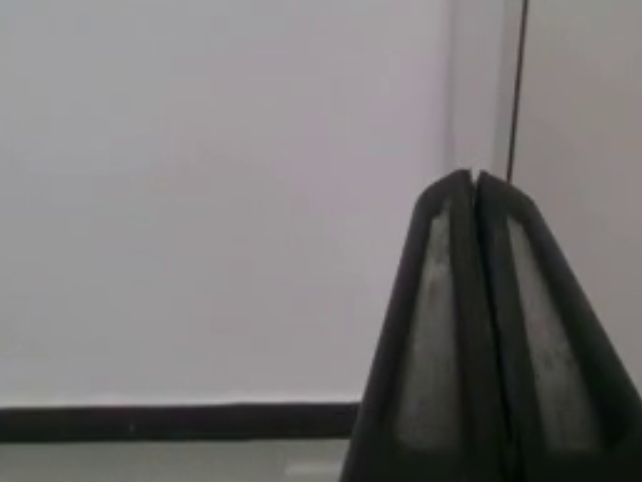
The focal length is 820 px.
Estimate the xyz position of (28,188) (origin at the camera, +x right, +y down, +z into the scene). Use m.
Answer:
(-0.261, -0.048, 0.764)

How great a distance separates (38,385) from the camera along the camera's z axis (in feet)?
3.109

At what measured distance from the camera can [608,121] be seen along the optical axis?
15.14 inches

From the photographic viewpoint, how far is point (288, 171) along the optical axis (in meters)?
0.737

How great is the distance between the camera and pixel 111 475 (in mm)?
967

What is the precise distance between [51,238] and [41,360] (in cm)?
18.2

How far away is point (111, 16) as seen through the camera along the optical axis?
65.4cm

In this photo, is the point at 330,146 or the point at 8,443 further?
the point at 8,443

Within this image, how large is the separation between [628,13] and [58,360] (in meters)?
0.742

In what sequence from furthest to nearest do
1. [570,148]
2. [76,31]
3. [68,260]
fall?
[68,260] → [76,31] → [570,148]

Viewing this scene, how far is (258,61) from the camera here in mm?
670

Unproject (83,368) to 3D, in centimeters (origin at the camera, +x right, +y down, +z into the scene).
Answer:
(-25.8, 13.9, 92.6)

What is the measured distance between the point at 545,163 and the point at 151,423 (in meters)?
0.688

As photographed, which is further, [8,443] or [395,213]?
[8,443]

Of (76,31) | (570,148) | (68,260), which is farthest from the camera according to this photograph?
(68,260)

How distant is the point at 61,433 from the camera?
0.983 m

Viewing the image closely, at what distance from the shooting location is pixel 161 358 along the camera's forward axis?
2.984 ft

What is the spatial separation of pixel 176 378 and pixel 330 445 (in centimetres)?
19.2

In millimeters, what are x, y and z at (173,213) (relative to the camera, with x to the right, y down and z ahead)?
(-135, -26, 776)

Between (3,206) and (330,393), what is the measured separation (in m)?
0.396

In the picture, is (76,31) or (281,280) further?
(281,280)

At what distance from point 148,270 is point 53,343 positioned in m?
0.157

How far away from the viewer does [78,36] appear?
2.185ft
